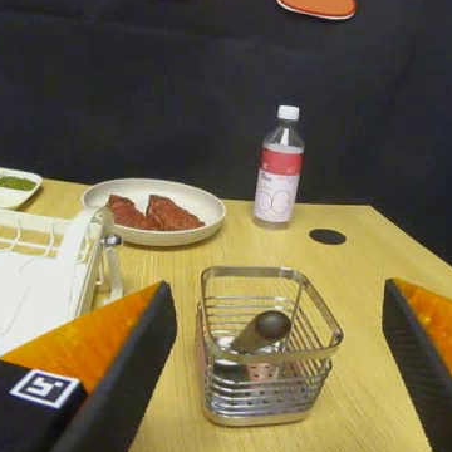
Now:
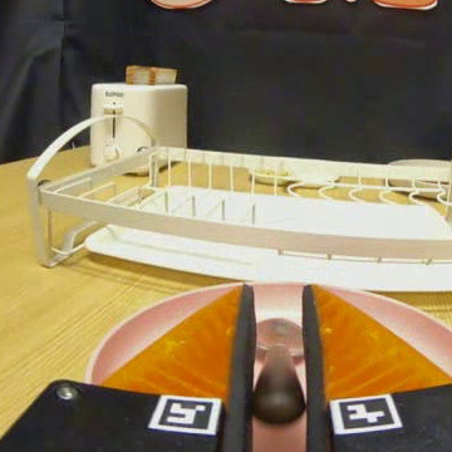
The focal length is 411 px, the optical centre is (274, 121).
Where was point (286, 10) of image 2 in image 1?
out of view
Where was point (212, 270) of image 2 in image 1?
out of view
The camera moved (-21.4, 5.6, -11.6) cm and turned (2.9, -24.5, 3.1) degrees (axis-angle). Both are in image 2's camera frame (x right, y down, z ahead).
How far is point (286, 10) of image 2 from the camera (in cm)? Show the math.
In image 1: out of view, so can't triangulate
Depth by eye ≈ 88.9 cm
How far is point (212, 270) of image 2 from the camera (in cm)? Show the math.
In image 1: out of view, so can't triangulate
Depth by eye ≈ 31.4 cm
